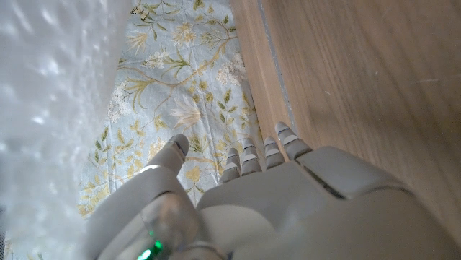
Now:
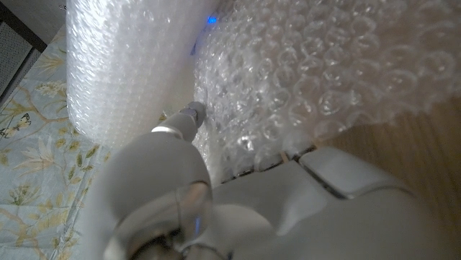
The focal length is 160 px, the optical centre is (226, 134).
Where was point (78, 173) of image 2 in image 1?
[101, 155]
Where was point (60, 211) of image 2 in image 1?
[102, 186]
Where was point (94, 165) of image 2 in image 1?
[111, 144]
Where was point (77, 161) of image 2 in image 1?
[96, 146]
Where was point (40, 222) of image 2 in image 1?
[91, 199]
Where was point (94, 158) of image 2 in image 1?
[109, 138]
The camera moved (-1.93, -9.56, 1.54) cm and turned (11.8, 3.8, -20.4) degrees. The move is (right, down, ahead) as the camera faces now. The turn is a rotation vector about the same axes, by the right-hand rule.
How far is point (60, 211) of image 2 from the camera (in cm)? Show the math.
Match in image 1: (102, 186)
Lens distortion: small, but non-square pixels can throw off triangulation
Depth by eye: about 44.0 cm
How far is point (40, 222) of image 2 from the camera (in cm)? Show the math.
Match in image 1: (91, 199)
Lens distortion: small, but non-square pixels can throw off triangulation
Depth by eye: about 42.5 cm
